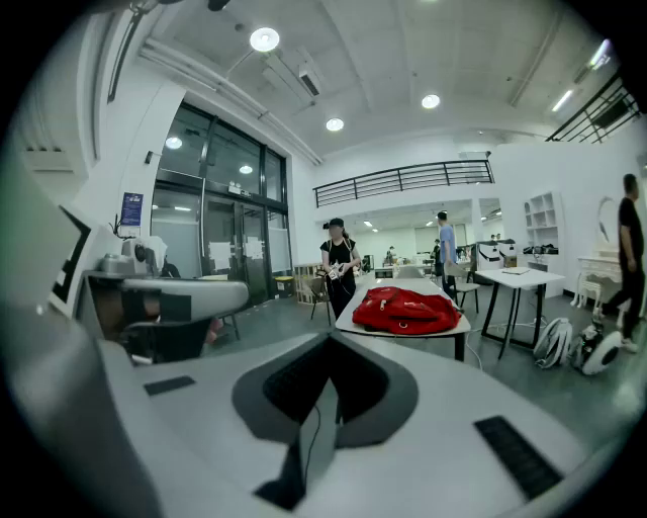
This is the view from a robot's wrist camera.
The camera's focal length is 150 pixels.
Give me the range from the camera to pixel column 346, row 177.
About 488.5 centimetres.
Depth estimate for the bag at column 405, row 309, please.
About 59.8 centimetres.
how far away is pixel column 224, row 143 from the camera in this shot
About 267.6 centimetres.
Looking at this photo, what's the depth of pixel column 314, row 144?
About 443.5 centimetres.
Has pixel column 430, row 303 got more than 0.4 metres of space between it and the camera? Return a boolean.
True
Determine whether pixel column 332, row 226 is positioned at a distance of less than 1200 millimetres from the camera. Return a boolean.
False
